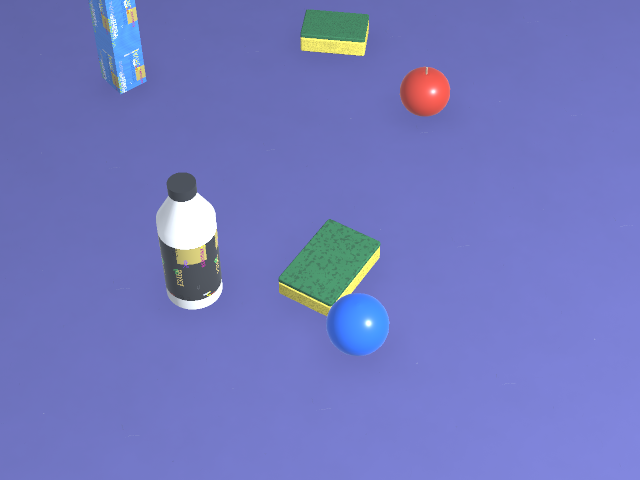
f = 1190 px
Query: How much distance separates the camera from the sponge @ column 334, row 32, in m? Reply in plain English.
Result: Approximately 1.59 m.
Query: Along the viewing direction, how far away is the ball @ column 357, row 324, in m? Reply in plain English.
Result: About 1.22 m from the camera.
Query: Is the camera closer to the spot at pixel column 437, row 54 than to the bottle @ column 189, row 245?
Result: No.
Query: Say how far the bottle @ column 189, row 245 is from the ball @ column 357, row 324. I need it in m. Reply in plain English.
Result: Roughly 0.19 m.
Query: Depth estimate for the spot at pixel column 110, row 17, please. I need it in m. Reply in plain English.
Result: Depth: 1.46 m.
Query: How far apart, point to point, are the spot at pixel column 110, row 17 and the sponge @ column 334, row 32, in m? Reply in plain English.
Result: ~0.31 m
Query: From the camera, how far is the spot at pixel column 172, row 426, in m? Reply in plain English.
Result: Close to 1.21 m.
